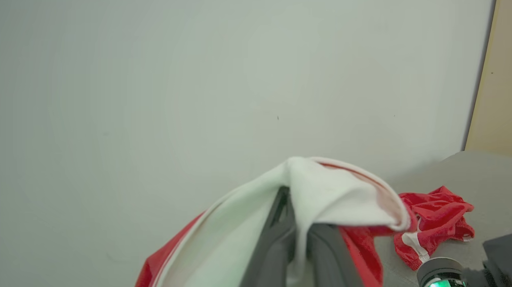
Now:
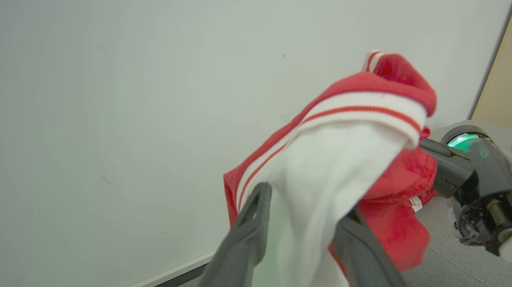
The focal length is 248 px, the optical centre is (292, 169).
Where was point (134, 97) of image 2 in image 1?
[142, 170]
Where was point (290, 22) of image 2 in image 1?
[285, 85]
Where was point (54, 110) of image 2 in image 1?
[66, 190]
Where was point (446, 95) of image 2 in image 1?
[440, 130]
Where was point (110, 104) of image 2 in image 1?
[119, 178]
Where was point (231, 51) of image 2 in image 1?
[232, 118]
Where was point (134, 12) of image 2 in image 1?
[142, 94]
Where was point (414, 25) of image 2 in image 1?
[399, 72]
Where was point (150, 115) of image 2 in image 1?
[157, 185]
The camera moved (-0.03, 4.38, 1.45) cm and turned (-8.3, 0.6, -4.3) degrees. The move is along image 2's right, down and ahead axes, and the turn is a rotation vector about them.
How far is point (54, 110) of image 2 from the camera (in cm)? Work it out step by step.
Same point in image 1: (66, 190)
Lens distortion: too large to triangulate
Depth by eye ≈ 38.5 cm
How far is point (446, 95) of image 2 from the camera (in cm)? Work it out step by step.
Same point in image 1: (440, 130)
Lens distortion: small
Corrected for the turn = (440, 130) rotated by (8.3, -0.6, 4.3) degrees = (445, 104)
Shift in y = 104 - 95 = 9 px, too small to triangulate
Depth by eye ≈ 122.4 cm
